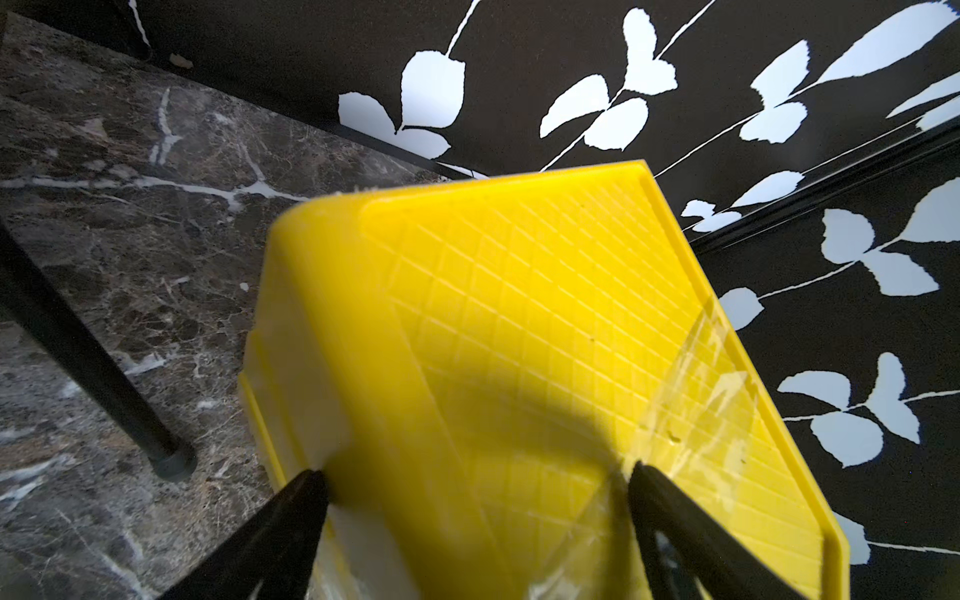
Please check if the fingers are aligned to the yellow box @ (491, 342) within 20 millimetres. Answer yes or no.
No
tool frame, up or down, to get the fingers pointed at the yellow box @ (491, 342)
up
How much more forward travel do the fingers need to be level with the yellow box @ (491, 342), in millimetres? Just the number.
13
